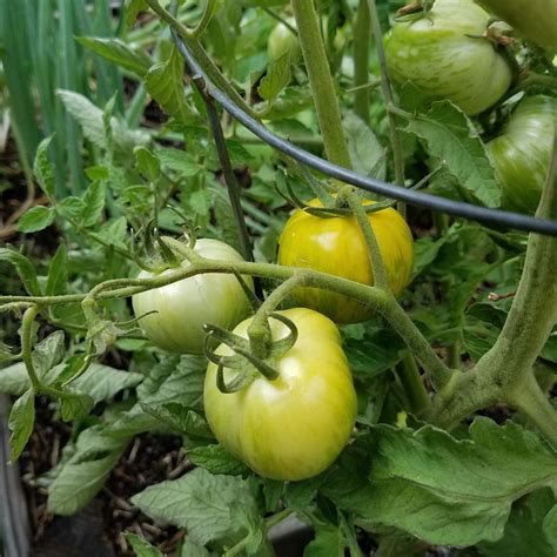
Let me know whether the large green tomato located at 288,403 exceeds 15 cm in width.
no
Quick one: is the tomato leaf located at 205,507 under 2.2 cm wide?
no
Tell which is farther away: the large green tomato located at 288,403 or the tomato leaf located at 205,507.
tomato leaf
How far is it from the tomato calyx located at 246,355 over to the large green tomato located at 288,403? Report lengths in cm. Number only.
2.9
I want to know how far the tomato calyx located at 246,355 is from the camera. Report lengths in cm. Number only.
42.1
